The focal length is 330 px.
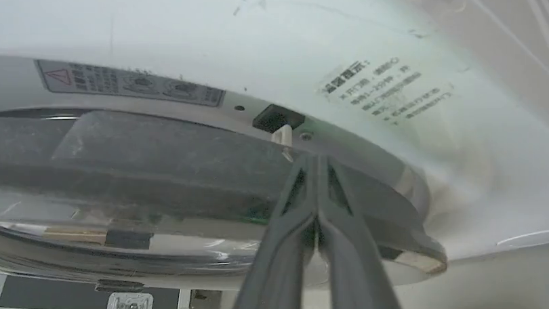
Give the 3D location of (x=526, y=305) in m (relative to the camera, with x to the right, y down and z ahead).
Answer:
(0.360, 0.218, 0.438)

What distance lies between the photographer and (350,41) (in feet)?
0.301

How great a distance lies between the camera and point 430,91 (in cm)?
10.8

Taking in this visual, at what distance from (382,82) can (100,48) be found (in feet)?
0.288

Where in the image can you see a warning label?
(129, 83)

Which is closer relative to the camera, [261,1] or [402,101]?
[261,1]

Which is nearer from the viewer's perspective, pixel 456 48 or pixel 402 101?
pixel 456 48

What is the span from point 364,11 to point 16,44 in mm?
101

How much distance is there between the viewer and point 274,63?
10.3 centimetres

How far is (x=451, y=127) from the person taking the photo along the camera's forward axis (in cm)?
12.4

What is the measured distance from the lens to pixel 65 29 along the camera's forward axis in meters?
0.098

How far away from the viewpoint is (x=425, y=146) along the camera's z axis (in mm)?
140

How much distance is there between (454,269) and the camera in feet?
1.797

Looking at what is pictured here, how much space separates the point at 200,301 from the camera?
4.193ft

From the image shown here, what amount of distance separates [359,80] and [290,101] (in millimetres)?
27

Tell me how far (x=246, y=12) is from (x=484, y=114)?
9.2 cm

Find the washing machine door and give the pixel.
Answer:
[80, 169]

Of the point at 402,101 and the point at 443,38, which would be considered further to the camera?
the point at 402,101

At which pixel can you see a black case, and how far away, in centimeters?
(48, 304), 93.7 centimeters

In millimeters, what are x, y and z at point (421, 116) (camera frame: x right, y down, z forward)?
(55, -15, 120)
